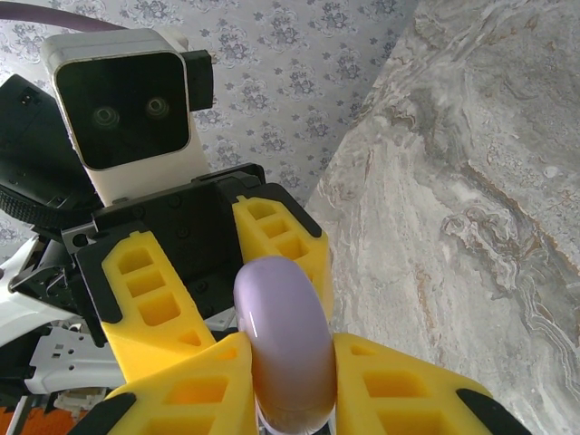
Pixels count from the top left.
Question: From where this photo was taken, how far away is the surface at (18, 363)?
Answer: The depth is 37.1 cm.

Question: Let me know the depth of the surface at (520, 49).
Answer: It's about 35.2 cm away.

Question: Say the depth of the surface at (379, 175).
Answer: It's roughly 50.1 cm from the lens.

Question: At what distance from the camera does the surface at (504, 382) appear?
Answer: Around 27.4 cm.

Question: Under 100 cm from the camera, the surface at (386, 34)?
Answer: Yes

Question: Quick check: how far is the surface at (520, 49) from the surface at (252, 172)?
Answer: My estimate is 33.4 cm.

